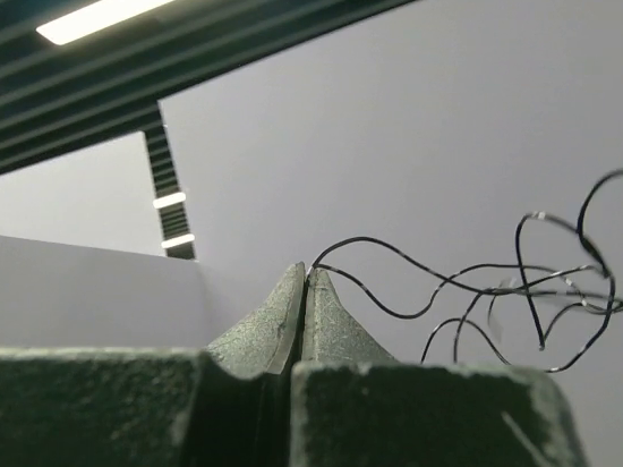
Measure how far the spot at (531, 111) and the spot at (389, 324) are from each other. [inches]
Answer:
15.8 in
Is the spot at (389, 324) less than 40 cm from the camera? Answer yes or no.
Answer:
no
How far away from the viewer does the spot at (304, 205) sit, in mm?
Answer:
751 mm
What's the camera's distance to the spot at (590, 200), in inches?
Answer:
25.0 in
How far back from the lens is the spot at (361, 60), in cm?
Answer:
75.0 cm
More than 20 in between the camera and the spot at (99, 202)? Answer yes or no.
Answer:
yes
